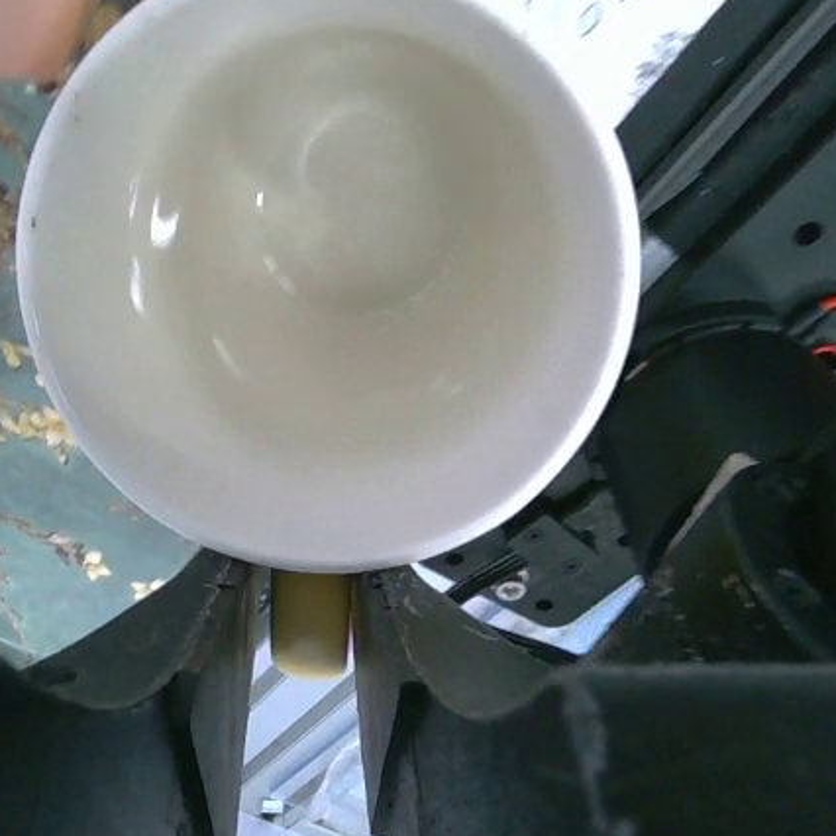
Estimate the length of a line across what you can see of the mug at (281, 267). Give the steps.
Real size ≈ 8.3 cm
Edges: (18, 267), (638, 267)
Size in the image = 638 - 18 = 620 px
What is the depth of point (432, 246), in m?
0.135
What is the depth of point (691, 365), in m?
0.192
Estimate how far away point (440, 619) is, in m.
0.094
